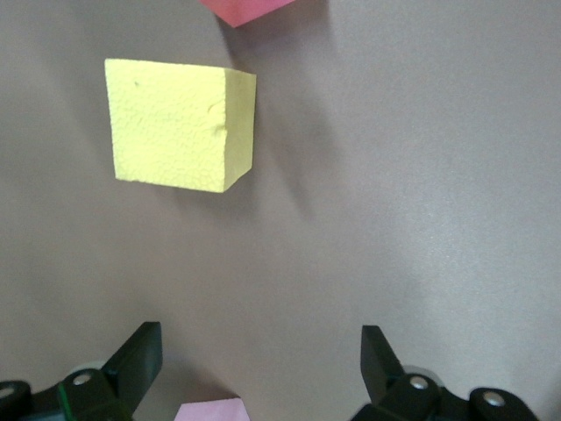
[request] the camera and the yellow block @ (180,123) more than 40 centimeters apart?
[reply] Nope
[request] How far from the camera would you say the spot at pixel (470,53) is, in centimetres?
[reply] 18.9
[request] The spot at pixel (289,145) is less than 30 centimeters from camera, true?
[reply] Yep
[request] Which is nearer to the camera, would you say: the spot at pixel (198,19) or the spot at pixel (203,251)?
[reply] spot at pixel (198,19)
